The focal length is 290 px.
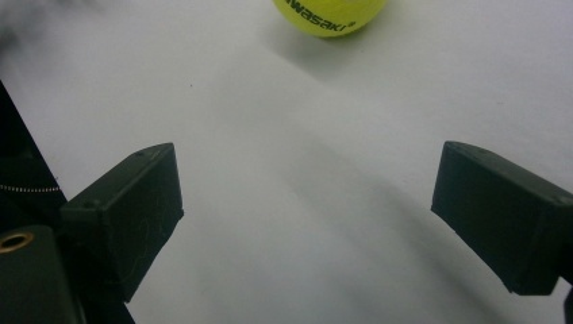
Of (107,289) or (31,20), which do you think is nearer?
(107,289)

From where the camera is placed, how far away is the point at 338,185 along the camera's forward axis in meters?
0.14

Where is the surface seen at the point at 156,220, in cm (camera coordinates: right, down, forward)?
(-3.5, 1.6, 8.0)

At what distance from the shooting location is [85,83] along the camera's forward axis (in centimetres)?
24.1

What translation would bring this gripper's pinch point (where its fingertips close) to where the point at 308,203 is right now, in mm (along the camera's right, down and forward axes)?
(2, 11, 24)

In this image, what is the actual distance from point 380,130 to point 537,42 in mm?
80

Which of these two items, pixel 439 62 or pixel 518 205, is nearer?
pixel 518 205

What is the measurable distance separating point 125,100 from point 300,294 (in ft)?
0.60

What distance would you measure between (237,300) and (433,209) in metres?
0.09

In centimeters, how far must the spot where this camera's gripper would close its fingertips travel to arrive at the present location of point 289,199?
3.1

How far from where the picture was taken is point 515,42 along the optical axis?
13.6cm

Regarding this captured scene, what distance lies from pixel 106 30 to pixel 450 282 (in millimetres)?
315

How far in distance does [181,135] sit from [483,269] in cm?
16.5

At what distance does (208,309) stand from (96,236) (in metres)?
0.09

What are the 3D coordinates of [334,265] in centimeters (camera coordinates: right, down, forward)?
(2.1, 4.3, 12.3)

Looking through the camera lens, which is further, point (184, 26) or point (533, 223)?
point (184, 26)

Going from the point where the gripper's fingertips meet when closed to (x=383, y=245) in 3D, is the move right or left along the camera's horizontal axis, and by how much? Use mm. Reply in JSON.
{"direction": "right", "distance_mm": 31}

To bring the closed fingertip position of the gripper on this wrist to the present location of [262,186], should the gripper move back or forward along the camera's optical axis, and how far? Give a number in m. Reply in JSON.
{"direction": "forward", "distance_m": 0.036}

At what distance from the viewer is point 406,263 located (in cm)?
11.4

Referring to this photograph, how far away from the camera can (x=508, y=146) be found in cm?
12.0

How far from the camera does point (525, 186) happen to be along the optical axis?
0.07m

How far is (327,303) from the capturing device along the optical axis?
4.65 inches

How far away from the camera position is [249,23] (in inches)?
7.82

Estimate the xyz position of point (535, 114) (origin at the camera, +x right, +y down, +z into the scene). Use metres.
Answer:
(0.105, -0.020, 0.122)

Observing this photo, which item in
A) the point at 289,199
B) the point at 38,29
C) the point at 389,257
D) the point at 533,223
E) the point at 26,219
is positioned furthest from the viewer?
the point at 38,29

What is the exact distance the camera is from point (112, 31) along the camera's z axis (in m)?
0.26

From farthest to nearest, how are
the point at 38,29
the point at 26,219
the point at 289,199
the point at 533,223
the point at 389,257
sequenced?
the point at 38,29 → the point at 26,219 → the point at 289,199 → the point at 389,257 → the point at 533,223
